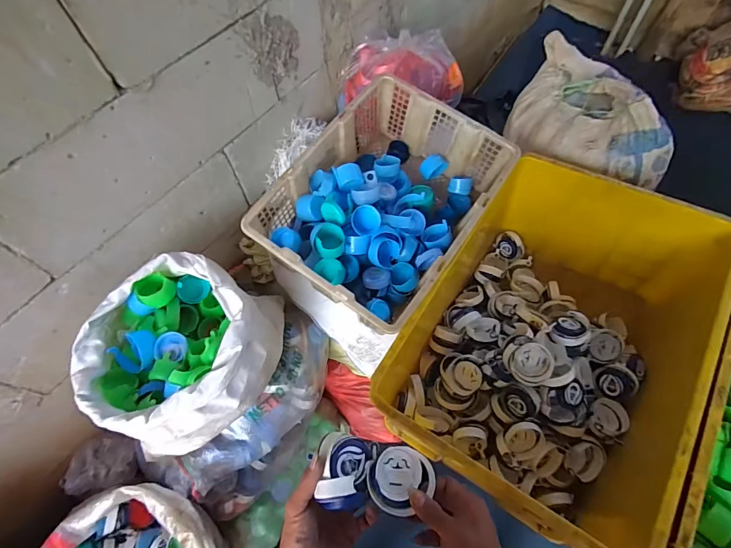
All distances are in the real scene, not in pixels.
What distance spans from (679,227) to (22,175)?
1146 mm

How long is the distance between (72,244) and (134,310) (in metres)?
0.157

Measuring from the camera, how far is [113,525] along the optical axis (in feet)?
2.591

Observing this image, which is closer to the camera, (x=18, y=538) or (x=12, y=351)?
(x=12, y=351)

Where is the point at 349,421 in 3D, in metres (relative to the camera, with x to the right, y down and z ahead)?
(-0.052, 0.467, 1.203)

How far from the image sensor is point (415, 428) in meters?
0.586

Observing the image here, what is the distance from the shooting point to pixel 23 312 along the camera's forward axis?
0.676 m

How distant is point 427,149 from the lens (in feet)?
3.081

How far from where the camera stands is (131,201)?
73.0cm

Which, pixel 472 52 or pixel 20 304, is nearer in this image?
pixel 20 304

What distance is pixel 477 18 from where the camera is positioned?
1.689m

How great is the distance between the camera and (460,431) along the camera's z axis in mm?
720

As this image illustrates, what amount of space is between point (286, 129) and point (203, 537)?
93.5 cm

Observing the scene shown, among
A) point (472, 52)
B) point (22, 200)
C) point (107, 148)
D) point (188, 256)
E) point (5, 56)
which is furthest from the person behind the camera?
point (472, 52)

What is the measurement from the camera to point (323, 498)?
0.419 meters

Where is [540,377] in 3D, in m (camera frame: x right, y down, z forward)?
(0.301, 0.177, 0.655)

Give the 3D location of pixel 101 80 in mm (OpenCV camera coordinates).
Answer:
(-407, -299, 588)

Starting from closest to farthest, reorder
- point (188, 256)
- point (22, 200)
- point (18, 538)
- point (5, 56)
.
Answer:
point (5, 56)
point (22, 200)
point (188, 256)
point (18, 538)

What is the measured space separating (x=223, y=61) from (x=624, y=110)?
33.08 inches

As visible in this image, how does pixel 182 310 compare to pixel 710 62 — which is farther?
pixel 710 62

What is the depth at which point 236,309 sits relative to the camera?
26.67 inches

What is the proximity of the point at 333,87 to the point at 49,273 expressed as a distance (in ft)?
2.626

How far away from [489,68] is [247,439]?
7.193 ft
